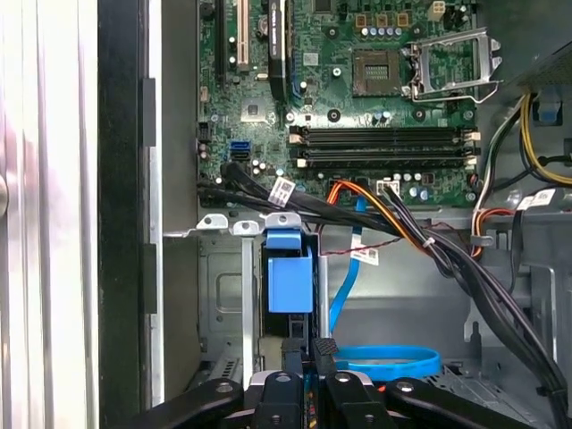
The estimated depth of pixel [367, 338] from the camera is 12.9 inches.
The estimated depth of pixel [355, 39] from the camera is 12.5 inches.
The estimated depth of pixel [181, 89] from the camera is 10.2 inches.
The estimated depth of pixel [432, 134] from the camera is 12.0 inches.
The estimated depth of pixel [501, 297] from the camera is 8.9 inches.
